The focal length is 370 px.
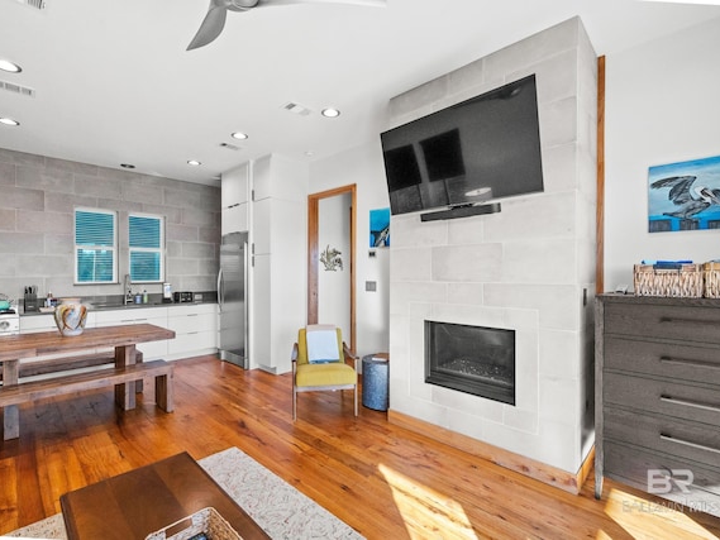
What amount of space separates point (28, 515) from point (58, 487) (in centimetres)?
25

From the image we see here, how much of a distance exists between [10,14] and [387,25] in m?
2.19

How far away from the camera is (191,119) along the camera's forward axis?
351 cm

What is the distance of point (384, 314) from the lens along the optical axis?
4.08m

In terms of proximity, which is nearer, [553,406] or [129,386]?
[553,406]

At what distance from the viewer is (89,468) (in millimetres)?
2388

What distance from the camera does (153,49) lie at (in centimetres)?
241

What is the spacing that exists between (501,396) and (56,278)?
5340mm

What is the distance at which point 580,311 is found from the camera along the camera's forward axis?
7.36 feet

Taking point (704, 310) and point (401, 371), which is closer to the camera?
point (704, 310)

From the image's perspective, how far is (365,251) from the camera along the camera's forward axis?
4.25 m

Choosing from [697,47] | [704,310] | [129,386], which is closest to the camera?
[704,310]

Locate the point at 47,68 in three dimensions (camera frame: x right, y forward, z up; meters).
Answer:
(-2.26, 2.58, 1.45)

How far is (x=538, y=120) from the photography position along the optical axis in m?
2.25

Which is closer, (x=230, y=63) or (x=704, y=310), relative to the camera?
(x=704, y=310)

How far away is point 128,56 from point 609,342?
356 centimetres

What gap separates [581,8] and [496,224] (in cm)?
129

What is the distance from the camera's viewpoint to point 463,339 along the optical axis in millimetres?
2820

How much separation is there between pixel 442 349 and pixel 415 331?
247mm

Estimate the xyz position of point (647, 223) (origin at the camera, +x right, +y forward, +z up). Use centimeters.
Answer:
(187, 244, 31)

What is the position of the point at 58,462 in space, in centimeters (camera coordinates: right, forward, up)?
(-207, 246, -132)

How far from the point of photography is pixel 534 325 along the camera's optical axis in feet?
7.78

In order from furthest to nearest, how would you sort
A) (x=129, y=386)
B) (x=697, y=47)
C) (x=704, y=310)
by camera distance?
(x=129, y=386), (x=697, y=47), (x=704, y=310)
